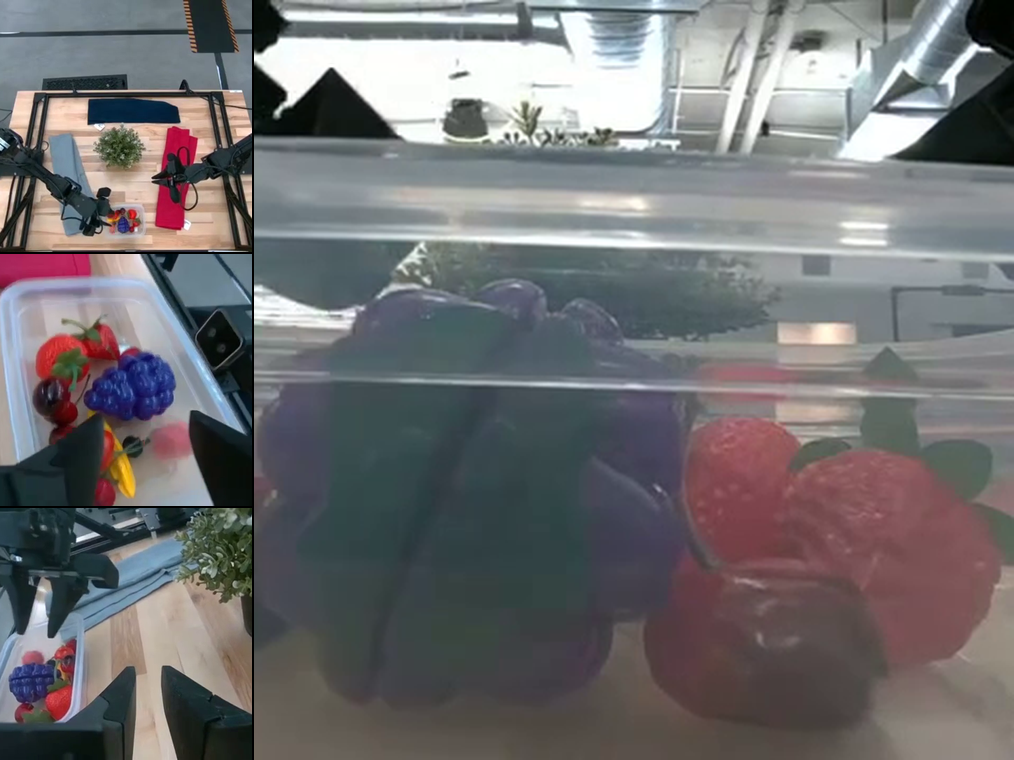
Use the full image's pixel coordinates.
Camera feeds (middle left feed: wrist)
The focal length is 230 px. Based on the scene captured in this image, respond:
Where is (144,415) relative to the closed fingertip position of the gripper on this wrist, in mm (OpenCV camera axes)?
(3, 3, 42)

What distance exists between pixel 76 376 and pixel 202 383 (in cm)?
8.8

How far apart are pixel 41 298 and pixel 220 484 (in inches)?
6.57

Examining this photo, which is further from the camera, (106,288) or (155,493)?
(106,288)

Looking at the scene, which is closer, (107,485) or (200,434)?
(200,434)

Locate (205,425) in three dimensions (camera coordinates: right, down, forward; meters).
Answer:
(0.031, 0.018, 0.088)

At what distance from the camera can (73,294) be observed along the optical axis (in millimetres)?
184

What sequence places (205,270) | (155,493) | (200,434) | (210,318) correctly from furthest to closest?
(205,270) > (210,318) > (155,493) > (200,434)

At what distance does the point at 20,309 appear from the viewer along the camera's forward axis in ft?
0.52

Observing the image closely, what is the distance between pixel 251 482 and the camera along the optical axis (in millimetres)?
61

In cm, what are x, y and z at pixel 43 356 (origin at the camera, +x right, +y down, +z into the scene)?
(-5.8, -1.6, 15.7)

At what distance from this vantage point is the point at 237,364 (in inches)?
7.85

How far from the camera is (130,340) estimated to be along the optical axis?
23.0cm

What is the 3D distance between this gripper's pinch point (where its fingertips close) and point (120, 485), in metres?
0.06

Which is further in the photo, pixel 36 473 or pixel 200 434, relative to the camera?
pixel 200 434

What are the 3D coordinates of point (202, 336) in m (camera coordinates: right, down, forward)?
(0.076, -0.044, 0.226)

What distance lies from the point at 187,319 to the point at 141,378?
150 millimetres

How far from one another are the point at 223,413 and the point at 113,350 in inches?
3.84

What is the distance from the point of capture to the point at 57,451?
67 mm

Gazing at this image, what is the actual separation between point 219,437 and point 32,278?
0.771ft

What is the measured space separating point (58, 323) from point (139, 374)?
4.58 inches

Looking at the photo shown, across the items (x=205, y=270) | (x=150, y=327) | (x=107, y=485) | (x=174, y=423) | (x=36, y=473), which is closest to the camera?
(x=36, y=473)

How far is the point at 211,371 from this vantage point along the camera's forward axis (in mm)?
217

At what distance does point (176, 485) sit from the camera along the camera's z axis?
0.533ft

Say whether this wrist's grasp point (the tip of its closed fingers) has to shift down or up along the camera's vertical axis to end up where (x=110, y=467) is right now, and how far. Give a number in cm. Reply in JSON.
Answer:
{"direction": "down", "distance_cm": 3.4}

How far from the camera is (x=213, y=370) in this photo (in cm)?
21.4

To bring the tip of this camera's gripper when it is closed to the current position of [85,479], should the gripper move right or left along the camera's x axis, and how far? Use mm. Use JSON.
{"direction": "left", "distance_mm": 23}
